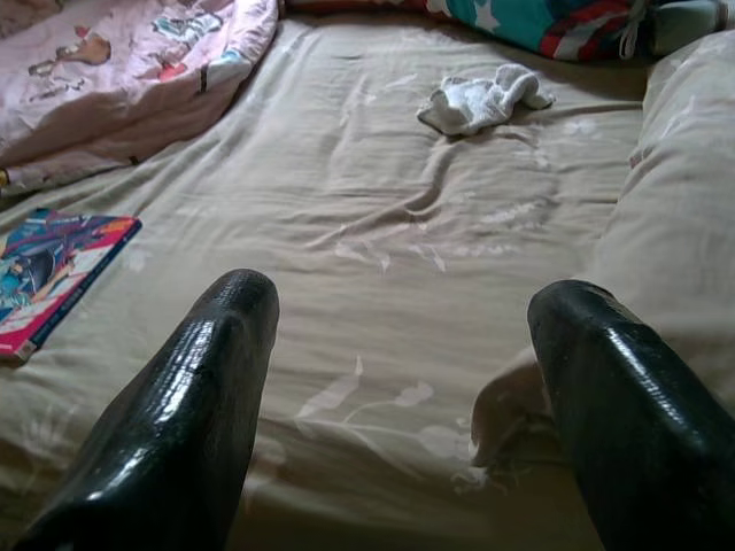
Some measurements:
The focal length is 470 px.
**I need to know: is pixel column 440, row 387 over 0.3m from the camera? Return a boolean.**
true

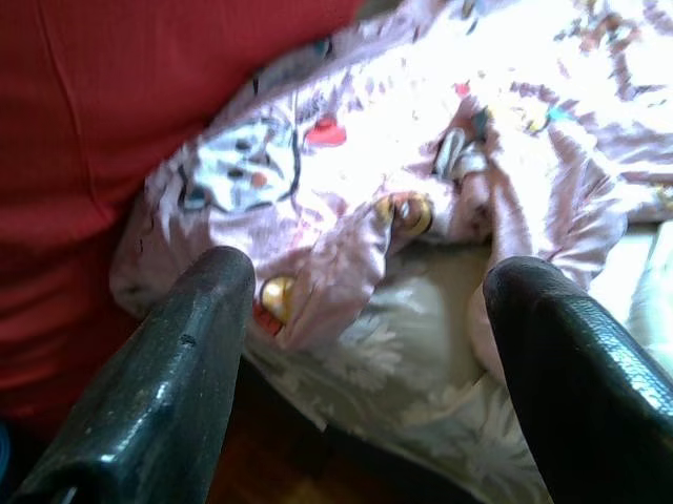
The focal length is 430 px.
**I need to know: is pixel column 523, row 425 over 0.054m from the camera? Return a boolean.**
true

